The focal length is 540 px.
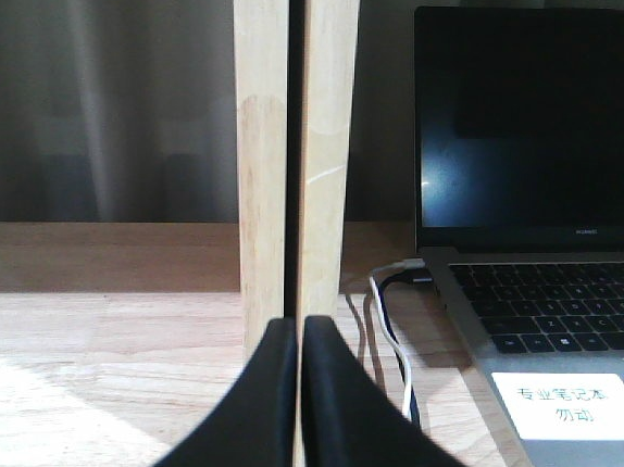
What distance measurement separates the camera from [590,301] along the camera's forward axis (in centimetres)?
41.1

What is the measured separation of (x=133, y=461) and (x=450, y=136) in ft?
1.147

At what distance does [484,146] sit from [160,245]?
0.300 meters

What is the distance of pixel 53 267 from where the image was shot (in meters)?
0.432

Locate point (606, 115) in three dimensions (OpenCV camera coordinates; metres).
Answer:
(0.257, -0.103, 0.478)

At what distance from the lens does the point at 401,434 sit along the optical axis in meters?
0.075

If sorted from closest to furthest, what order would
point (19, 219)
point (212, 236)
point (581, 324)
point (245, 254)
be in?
point (245, 254) → point (581, 324) → point (212, 236) → point (19, 219)

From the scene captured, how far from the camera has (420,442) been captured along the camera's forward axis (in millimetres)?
74

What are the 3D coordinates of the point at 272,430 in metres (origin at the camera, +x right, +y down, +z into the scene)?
(-0.006, 0.027, 0.075)

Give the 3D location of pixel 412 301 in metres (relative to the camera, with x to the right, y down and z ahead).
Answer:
(0.078, 0.053, 0.421)

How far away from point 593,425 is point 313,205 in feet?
0.747

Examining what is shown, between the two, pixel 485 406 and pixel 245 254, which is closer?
pixel 245 254

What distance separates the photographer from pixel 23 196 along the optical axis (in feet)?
1.834

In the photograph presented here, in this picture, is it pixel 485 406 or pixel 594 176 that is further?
pixel 594 176

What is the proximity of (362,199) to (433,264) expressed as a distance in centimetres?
13.9

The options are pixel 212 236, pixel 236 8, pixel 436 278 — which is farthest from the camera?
pixel 212 236

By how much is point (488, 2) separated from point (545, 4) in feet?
0.179

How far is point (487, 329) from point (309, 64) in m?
0.268

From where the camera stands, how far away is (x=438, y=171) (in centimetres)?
47.2

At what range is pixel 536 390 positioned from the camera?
1.080ft

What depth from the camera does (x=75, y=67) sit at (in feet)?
1.703

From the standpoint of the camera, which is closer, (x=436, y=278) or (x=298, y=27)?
(x=298, y=27)

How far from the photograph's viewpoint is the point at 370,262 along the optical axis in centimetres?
47.0
